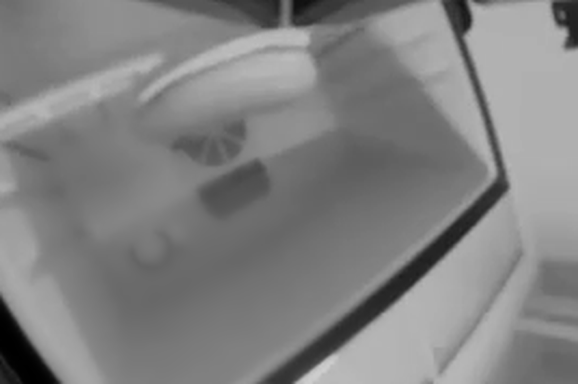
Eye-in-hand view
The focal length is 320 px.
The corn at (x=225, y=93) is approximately five centimetres in width.
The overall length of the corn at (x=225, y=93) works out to fifteen centimetres.
